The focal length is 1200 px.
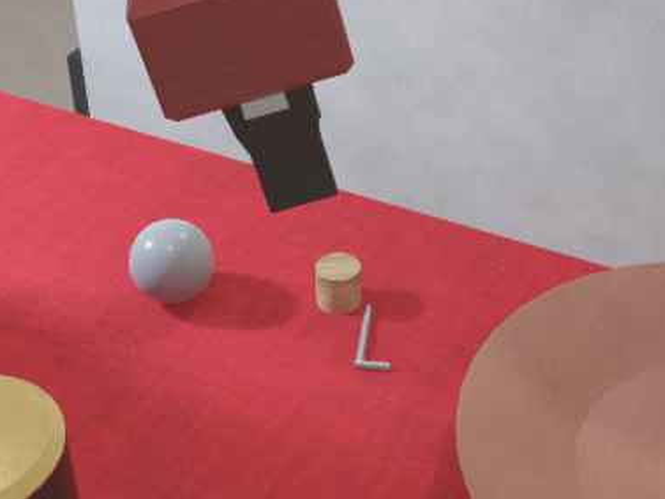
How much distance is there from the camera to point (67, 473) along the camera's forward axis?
387mm

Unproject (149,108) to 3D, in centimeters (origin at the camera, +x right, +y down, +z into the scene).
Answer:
(-15.3, -11.7, 99.7)

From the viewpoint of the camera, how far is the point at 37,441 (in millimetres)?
377

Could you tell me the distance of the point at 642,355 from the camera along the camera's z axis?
1.886 ft

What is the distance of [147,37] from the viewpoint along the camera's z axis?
0.31 m

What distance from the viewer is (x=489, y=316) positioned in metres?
0.61

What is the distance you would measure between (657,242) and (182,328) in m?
0.38

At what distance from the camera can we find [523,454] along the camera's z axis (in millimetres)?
518

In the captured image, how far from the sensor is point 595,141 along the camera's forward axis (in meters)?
0.81

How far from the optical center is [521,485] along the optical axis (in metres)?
0.50

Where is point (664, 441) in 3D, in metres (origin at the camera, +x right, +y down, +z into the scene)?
(0.146, 0.084, 0.534)

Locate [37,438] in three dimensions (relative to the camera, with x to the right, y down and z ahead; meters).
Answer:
(-0.092, 0.059, 0.378)

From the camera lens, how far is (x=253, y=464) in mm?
532
